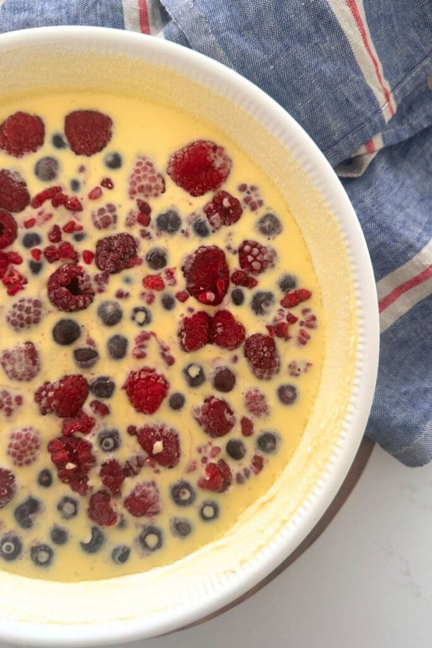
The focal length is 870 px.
**Question:** Find the distance between the raspberry @ x=199, y=167 and pixel x=81, y=6.
[A] 3.5 in
[B] 1.7 in
**Answer:** A

**Question:** The raspberry @ x=199, y=167 is how far from the camera?
[A] 6.3 in
[B] 13.2 in
[C] 27.7 in
**Answer:** B

**Question:** What depth does the camera see pixel x=398, y=325 at?
[A] 8.4 in
[B] 14.8 in
**Answer:** B

